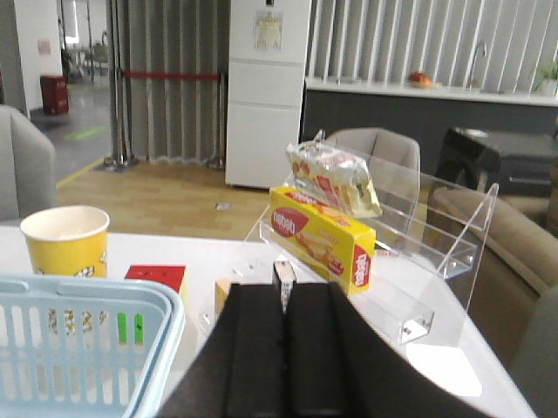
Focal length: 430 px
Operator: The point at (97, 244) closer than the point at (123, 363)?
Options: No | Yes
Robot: No
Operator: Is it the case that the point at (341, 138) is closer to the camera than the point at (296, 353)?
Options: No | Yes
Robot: No
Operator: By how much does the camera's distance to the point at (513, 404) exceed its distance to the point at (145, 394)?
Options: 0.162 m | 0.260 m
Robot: 0.260 m
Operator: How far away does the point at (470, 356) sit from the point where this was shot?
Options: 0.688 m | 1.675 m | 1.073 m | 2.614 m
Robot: 0.688 m
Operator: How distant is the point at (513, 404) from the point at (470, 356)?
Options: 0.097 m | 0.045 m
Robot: 0.097 m
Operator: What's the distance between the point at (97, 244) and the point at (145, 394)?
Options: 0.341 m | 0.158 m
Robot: 0.341 m
